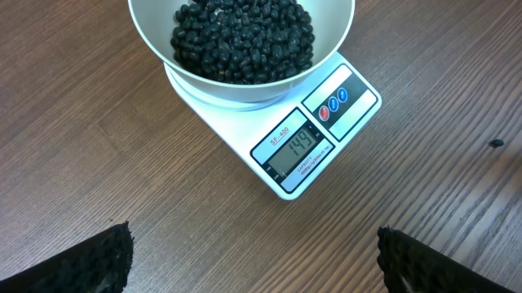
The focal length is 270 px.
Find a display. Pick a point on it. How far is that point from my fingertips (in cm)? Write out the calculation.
Where the fingertips would meet: at (258, 240), depth: about 9.5 cm
Display: at (302, 143), depth: about 25.7 cm
Forward = object depth - fingertip depth = 25.7 - 9.5 = 16.2 cm
Right of the fingertips: about 4.0 cm
Down from the fingertips: about -3.7 cm
Straight-line distance = sqrt(forward^2 + right^2 + down^2) = sqrt(16.2^2 + 4.0^2 + (-3.7)^2) = 17.1 cm
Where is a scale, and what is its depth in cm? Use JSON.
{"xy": [289, 133], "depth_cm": 25.6}
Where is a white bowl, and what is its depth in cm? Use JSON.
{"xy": [229, 90], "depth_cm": 18.6}
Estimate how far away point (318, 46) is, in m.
0.232
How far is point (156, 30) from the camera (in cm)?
20.7
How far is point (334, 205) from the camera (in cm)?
26.5
